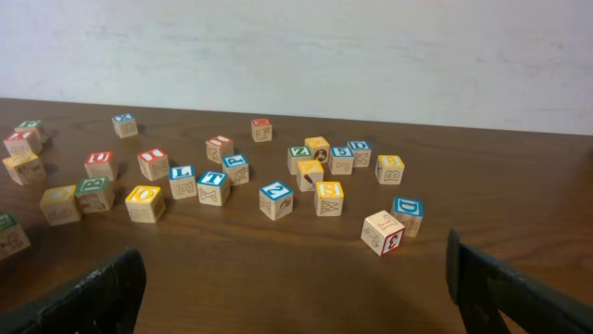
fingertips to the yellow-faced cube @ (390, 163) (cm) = 34.1
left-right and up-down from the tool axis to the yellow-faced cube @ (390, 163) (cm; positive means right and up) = [12.9, -9.5]
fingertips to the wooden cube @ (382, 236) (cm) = 22.7
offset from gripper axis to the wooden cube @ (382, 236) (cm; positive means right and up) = [8.7, -11.8]
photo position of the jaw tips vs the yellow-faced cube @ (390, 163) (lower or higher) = lower
